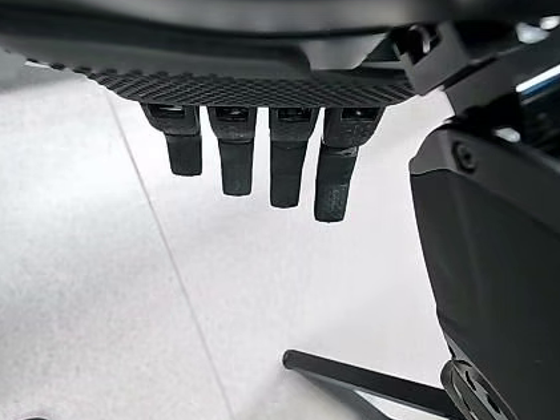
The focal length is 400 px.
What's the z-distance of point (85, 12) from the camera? 2.0 inches
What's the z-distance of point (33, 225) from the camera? 17.8 inches
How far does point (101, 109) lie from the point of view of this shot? 20.2 inches
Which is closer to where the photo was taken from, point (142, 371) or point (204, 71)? point (204, 71)
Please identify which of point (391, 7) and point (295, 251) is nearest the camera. point (391, 7)
